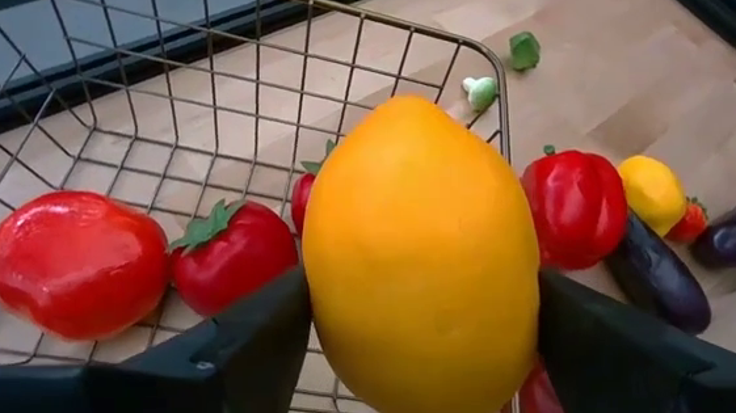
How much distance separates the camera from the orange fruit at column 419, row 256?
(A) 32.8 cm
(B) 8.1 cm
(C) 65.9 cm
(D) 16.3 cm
B

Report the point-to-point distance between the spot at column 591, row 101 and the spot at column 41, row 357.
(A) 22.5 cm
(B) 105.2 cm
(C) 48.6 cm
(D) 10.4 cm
C

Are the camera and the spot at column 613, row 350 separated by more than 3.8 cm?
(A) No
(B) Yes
B

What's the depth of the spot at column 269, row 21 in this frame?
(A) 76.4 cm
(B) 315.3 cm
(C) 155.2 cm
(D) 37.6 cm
D

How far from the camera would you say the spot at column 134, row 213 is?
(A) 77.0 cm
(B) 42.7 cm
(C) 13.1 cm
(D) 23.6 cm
D

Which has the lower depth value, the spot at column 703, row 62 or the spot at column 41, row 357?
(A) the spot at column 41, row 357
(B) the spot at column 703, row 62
A

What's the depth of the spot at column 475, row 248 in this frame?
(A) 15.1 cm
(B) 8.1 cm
B

